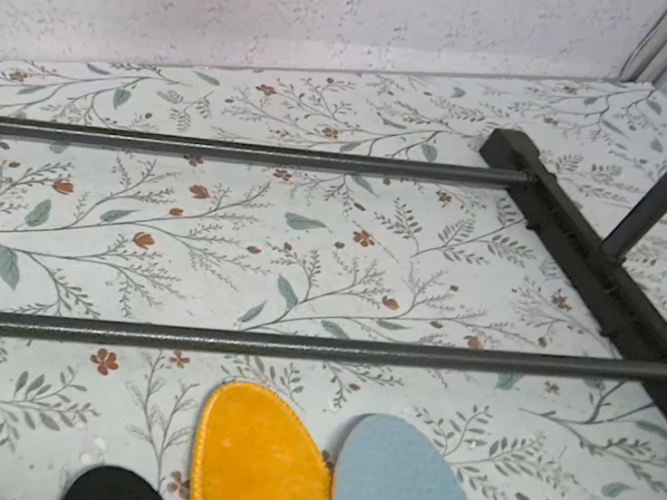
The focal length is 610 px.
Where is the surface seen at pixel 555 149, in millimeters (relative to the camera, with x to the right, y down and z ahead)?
(178, -81, 659)

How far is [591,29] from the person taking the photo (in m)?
0.837

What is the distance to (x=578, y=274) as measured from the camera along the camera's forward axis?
1.735 feet

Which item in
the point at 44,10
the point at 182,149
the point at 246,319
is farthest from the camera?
the point at 44,10

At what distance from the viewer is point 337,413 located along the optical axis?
364 mm

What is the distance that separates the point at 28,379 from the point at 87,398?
3.4 centimetres

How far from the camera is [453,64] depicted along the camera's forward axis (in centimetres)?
76.3

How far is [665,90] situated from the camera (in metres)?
0.950

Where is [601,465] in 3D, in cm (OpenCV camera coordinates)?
(13.7, 11.4, 41.3)

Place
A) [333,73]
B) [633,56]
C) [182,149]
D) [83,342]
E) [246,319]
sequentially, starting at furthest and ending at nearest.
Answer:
[633,56]
[333,73]
[182,149]
[246,319]
[83,342]

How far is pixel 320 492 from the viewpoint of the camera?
321mm

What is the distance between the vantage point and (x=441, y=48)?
74.5 cm

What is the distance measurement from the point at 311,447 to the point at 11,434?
0.158 m

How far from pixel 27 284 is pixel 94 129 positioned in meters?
0.157

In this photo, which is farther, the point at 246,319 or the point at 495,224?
the point at 495,224

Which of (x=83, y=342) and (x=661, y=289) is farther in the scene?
(x=661, y=289)

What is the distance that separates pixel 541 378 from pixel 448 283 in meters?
0.077

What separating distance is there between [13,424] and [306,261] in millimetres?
229

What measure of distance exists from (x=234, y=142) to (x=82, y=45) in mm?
182

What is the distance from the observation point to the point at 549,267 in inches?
20.94

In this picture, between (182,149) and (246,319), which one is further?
(182,149)

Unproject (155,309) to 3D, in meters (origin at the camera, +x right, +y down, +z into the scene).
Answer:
(-0.107, 0.034, 0.363)

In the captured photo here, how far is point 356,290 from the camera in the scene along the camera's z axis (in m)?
0.440
